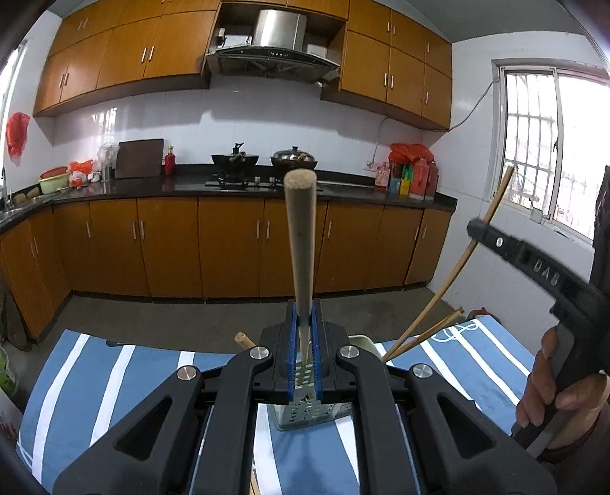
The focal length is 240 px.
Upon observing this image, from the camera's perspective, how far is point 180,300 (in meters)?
1.43

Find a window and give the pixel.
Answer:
(541, 145)

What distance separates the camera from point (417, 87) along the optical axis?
4.643 ft

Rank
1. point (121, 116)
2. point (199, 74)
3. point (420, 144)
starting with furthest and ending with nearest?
1. point (420, 144)
2. point (121, 116)
3. point (199, 74)

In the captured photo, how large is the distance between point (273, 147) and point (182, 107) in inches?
31.83

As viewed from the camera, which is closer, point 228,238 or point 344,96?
point 228,238

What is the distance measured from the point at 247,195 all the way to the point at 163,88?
3.721 ft

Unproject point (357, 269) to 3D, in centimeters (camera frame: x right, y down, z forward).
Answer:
(38.6, 16.2, 167.5)

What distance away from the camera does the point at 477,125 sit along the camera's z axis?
52.73 inches

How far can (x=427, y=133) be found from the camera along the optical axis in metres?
1.92

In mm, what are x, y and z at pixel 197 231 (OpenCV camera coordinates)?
(-611, -92, 1251)

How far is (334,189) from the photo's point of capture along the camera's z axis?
1581 mm

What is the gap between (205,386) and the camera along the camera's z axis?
0.06 m

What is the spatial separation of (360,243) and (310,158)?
2.168 ft

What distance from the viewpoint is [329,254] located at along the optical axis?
1.55m

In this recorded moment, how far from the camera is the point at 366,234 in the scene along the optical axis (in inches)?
61.89

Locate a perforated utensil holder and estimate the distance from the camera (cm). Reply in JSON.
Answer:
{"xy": [305, 413], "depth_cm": 26.5}

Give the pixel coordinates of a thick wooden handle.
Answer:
(301, 244)

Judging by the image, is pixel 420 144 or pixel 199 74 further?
pixel 420 144

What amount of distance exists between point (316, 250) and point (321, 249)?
36 mm
